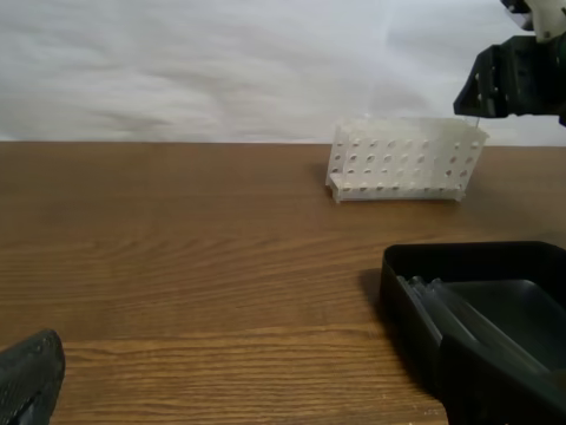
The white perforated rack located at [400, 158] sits 41.8 cm from the gripper's fingertips.
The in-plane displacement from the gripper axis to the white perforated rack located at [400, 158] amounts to 17.3 cm right and 7.0 cm down.
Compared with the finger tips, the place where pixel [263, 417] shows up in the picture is lower.
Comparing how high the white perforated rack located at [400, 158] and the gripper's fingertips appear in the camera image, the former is higher.
